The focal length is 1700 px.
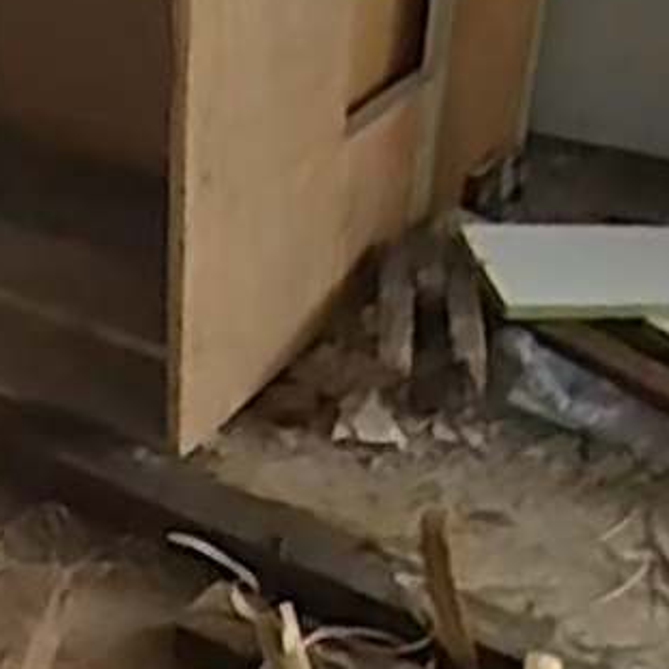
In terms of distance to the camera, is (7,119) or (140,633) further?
(7,119)

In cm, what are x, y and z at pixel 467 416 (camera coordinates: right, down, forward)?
(11.7, 7.2, 148.2)

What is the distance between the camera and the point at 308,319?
1.547 metres

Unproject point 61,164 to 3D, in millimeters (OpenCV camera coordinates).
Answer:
(-275, -171, 1735)

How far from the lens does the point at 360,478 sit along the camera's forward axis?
4.678 feet

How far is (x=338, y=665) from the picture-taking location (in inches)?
46.93

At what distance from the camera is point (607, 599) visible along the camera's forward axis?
1.323 metres

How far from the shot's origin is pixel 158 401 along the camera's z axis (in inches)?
55.53

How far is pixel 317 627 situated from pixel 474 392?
1.100ft

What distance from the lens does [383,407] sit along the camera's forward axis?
1.482 m

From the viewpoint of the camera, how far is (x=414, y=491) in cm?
142.9

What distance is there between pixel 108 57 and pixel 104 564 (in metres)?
0.566

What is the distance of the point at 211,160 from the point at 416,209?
437mm

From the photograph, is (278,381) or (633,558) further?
(278,381)

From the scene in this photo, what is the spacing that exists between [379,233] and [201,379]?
12.49 inches

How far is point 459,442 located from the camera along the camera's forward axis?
57.89 inches

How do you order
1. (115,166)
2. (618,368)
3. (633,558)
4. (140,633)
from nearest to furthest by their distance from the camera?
(140,633) → (633,558) → (618,368) → (115,166)

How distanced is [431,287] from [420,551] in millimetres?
340

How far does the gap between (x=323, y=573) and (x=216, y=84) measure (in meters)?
0.369

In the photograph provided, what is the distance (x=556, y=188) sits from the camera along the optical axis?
1926 mm

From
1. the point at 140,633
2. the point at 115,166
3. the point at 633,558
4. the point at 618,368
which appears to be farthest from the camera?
the point at 115,166

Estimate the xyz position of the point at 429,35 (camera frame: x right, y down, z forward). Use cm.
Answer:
(9.2, -28.8, 164.5)
